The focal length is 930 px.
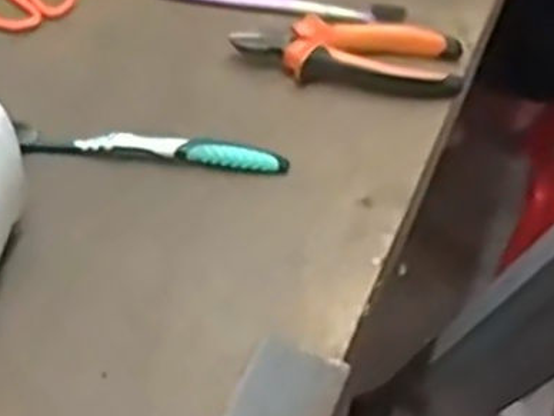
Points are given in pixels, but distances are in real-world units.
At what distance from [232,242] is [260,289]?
0.037 meters

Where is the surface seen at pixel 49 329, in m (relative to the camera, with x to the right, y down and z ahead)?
(-0.122, 0.065, 0.489)

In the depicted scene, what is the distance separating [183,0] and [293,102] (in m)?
0.126

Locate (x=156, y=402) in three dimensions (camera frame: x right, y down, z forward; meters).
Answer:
(-0.061, 0.099, 0.467)

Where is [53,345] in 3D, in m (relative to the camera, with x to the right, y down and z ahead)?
(-0.118, 0.072, 0.483)

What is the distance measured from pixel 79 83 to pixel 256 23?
0.129 m

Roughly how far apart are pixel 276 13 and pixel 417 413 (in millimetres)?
570

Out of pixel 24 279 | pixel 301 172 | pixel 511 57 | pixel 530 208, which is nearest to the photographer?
pixel 24 279

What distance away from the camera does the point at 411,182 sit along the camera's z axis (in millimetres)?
571

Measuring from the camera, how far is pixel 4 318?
489 mm

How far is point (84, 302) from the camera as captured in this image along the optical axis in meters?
0.503

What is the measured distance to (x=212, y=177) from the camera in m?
0.562

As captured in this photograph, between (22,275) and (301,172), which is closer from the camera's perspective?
(22,275)

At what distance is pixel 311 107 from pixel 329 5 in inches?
4.02

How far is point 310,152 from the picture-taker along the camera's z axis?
22.75 inches

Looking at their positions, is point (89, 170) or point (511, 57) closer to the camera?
point (89, 170)

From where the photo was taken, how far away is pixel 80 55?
25.01 inches

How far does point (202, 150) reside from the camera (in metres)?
0.561

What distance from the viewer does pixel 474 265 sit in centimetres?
150.4

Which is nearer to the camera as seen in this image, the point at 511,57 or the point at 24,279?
the point at 24,279

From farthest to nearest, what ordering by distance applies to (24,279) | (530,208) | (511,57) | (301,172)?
(530,208)
(511,57)
(301,172)
(24,279)

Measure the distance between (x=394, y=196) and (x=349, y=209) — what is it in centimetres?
3.2

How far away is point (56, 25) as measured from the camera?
651 mm
